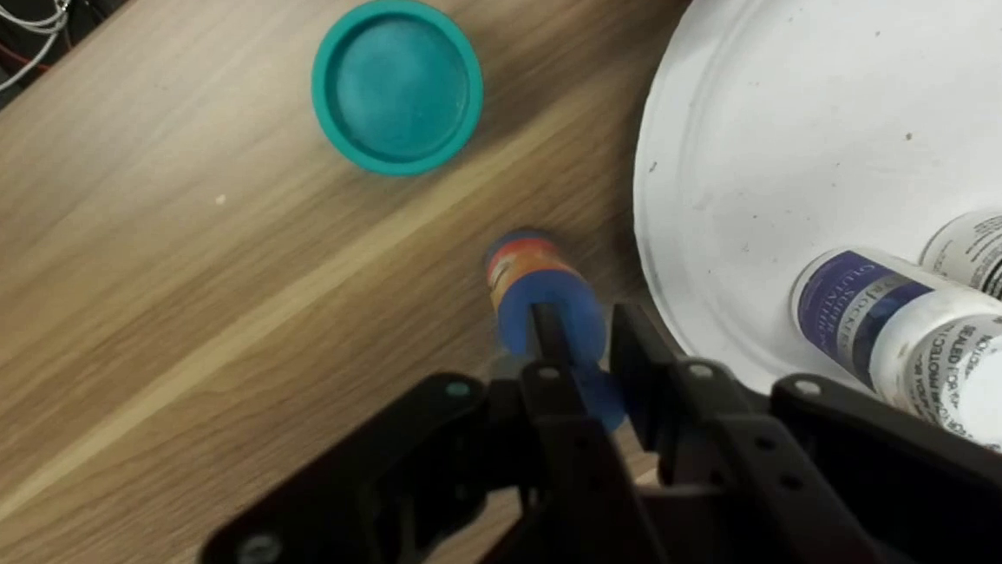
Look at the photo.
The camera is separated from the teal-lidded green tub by 0.193 m.
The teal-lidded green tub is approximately 0.050 m in width.
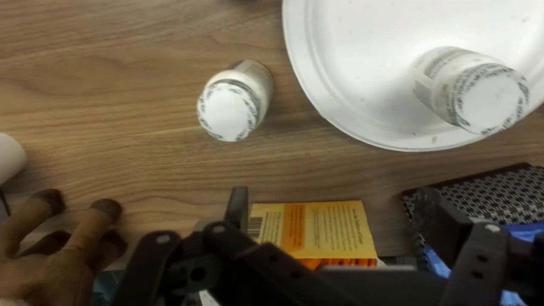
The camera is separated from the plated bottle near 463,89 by 0.181 m.
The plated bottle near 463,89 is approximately 0.048 m in width.
